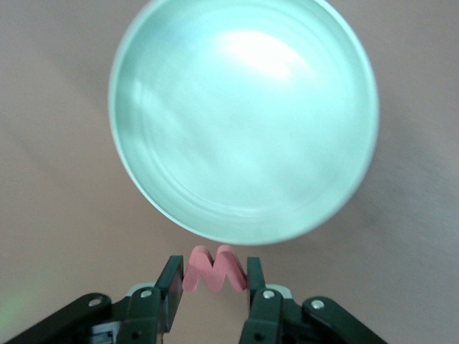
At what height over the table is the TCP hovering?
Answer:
The tips are 101 millimeters up.
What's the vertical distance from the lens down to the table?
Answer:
The camera is at 226 millimeters.
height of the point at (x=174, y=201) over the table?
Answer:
It's 17 millimeters up.
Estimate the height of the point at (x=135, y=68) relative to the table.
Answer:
It's 17 millimeters up.
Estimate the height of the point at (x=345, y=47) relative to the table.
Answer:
Its height is 21 millimeters.
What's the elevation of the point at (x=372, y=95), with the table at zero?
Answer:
Its height is 29 millimeters.
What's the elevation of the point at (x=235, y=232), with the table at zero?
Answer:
It's 22 millimeters up.
